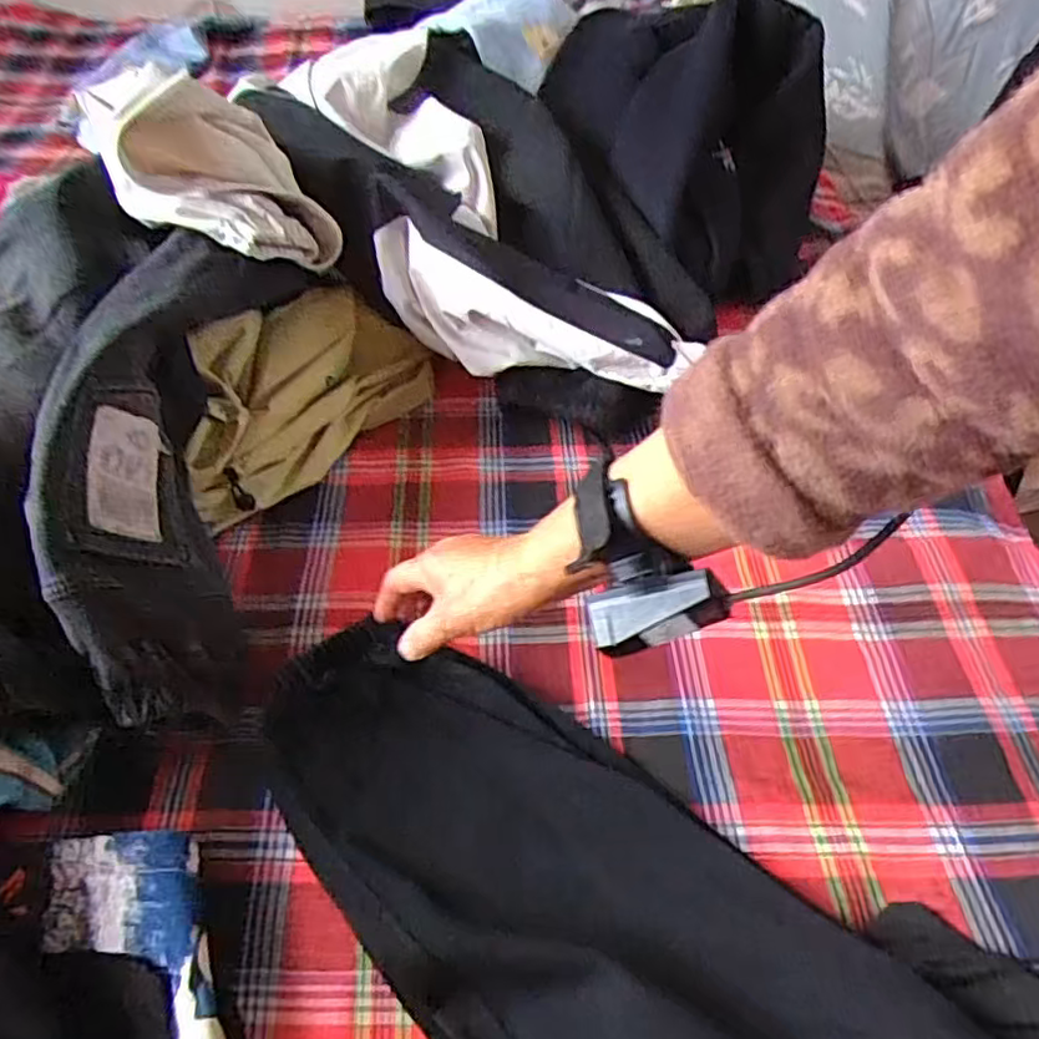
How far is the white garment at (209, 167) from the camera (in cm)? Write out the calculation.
Edges: (75, 96), (341, 253)
Actual size ≈ 25.4 cm
Apparent size = √((341 - 75)² + (253 - 96)²) = 309 px
Focal length ≈ 760 px
Distance = focal length · actual size / apparent size = 760 · 25.4 / 309 = 62.5 cm
